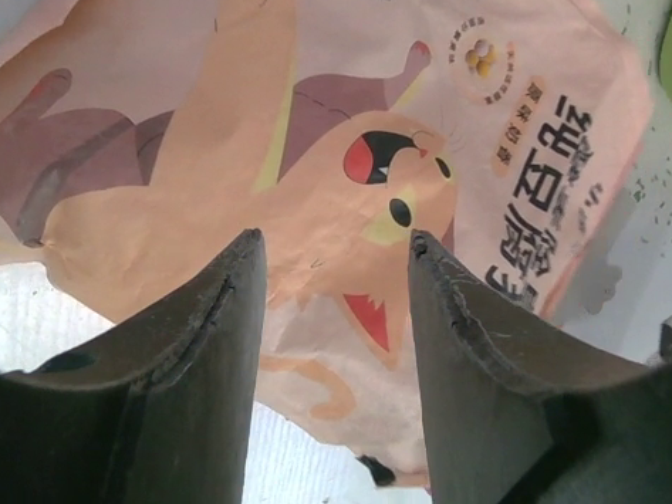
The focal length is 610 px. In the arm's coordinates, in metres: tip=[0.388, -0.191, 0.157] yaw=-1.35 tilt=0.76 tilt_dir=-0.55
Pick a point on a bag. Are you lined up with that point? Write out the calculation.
Bag: at (316, 66)
Where the gripper would land if lowered straight down: (201, 147)
Error right in the picture ≈ 0.049 m
Error up in the picture ≈ 0.024 m
Picture right, in the arm's axes = (cos(yaw), sin(yaw)) = (cos(-1.35), sin(-1.35)) = (0.219, -0.976)
Picture up, in the arm's axes = (-sin(yaw), cos(yaw)) = (0.976, 0.219)
Move = error right · picture right + error up · picture up = 0.049 · (0.219, -0.976) + 0.024 · (0.976, 0.219) = (0.034, -0.043) m
Goal = tip + move = (0.388, -0.191) + (0.034, -0.043) = (0.422, -0.234) m
Length of the move = √(0.034² + (-0.043)²) = 0.055 m
Lined up (within 0.02 m)? 0.055 ≥ 0.02, so no
